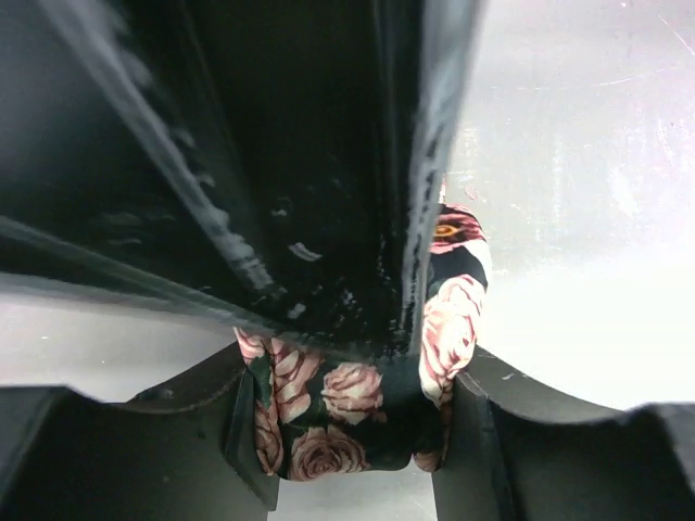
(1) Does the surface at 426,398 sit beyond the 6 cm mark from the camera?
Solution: Yes
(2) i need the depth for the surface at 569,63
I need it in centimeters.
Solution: ~14.8 cm
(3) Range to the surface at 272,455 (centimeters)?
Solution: ~9.4 cm
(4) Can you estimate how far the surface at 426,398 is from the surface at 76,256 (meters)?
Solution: ~0.072 m
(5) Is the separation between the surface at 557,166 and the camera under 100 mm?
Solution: No
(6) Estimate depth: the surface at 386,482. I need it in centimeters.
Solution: ~15.0 cm
